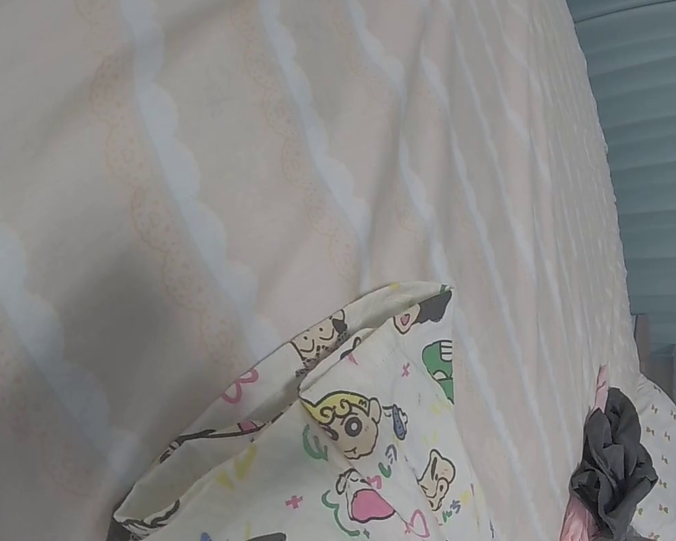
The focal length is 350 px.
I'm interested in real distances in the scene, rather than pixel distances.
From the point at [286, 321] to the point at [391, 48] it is 20.7 centimetres.
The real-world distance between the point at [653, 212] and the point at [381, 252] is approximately 143.6 centimetres.
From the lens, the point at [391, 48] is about 24.8 centimetres away.
